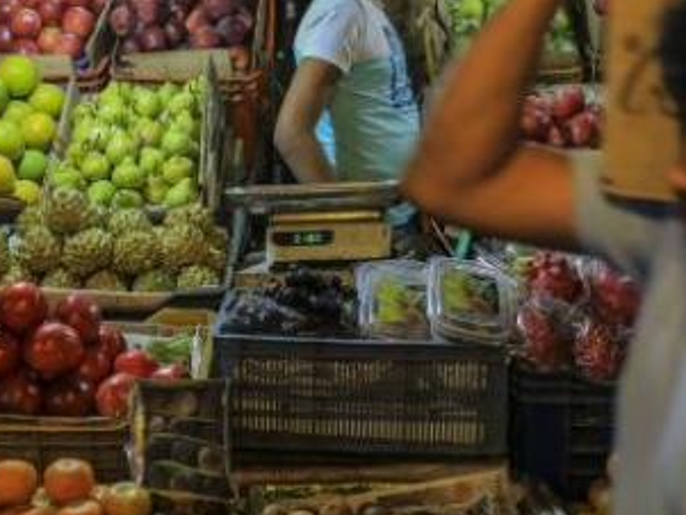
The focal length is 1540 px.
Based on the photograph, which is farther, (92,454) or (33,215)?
(33,215)

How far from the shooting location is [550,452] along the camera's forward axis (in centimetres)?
441

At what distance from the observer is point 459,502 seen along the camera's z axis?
14.0 ft

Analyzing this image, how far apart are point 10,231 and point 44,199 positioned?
0.65 feet

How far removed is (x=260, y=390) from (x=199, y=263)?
1266mm

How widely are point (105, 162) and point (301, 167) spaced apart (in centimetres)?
120

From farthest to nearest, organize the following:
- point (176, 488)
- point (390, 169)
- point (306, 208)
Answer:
point (390, 169)
point (306, 208)
point (176, 488)

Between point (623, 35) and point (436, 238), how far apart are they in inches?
157

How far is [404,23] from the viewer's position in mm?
8490

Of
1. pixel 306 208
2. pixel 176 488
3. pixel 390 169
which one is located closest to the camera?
pixel 176 488

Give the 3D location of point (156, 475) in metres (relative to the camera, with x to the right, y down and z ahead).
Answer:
(-0.50, 0.58, 4.15)

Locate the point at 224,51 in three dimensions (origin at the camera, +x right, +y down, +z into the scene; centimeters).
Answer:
(-57, -100, 741)

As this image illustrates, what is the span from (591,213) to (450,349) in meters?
2.21

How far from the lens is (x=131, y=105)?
7.01m

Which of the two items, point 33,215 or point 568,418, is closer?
point 568,418

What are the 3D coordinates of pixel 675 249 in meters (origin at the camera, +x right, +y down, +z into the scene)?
(0.42, -0.01, 1.94)

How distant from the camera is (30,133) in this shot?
6755 mm

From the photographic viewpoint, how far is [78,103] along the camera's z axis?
23.2ft

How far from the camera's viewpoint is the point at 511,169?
2130 millimetres

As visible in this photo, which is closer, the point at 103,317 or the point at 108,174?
the point at 103,317

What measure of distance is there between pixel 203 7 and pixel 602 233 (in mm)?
5767

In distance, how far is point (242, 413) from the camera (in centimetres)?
438

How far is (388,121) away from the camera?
6072 mm
